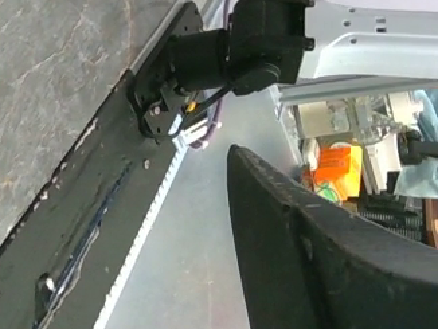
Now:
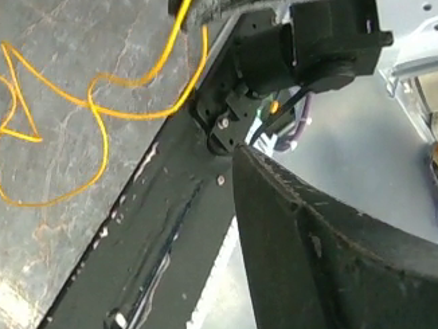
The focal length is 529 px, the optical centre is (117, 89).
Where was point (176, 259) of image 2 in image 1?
[104, 233]
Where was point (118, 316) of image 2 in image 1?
[49, 280]
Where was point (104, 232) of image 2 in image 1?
[44, 196]
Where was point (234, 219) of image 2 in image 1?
[153, 203]
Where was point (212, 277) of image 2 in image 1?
[131, 255]
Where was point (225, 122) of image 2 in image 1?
[156, 110]
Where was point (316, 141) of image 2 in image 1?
[220, 145]
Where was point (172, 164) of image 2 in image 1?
[108, 141]
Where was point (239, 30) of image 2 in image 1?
[174, 28]
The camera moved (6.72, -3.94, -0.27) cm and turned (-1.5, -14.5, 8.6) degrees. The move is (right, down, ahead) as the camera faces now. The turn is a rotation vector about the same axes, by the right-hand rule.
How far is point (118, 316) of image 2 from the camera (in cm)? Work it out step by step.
Match in image 1: (49, 280)
Lens distortion: small
Without the rotation = (49, 280) rotated by (1.5, 14.5, -8.6) degrees = (211, 264)
Disparity in x = 211 − 118 = 93 px
Pixels from centre = 211 − 117 = 94 px
Depth = (focal length × move right − pixels from centre × move ahead) ÷ disparity = (529 × 6.72 − 94 × (-0.27)) ÷ 93 = (3554.88 − (-25.38)) ÷ 93 = 3580.26 ÷ 93 = 38.5 cm
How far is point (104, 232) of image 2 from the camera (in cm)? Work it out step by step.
Match in image 1: (44, 196)
Lens distortion: small
Without the rotation = (44, 196) rotated by (1.5, 14.5, -8.6) degrees = (194, 181)
Disparity in x = 194 − 104 = 90 px
Pixels from centre = 194 − 117 = 77 px
Depth = (focal length × move right − pixels from centre × move ahead) ÷ disparity = (529 × 6.72 − 77 × (-0.27)) ÷ 90 = (3554.88 − (-20.79)) ÷ 90 = 3575.67 ÷ 90 = 39.7 cm
